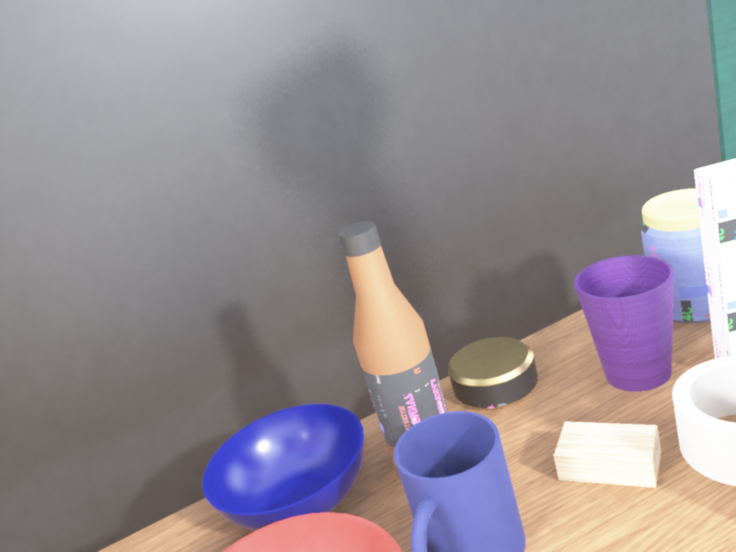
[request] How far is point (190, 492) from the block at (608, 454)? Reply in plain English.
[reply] About 54.3 cm apart.
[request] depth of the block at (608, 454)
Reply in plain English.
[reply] 55.8 cm.
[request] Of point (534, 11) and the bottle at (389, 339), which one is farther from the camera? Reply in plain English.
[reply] The more distant is point (534, 11).
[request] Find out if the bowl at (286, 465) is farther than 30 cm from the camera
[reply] Yep
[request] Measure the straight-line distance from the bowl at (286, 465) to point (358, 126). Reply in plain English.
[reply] Looks like 40.0 cm.
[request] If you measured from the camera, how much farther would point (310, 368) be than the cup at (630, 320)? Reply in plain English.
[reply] 29.5 cm.
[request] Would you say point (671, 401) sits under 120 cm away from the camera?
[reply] Yep
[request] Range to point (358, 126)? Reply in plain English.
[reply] Roughly 86.0 cm.
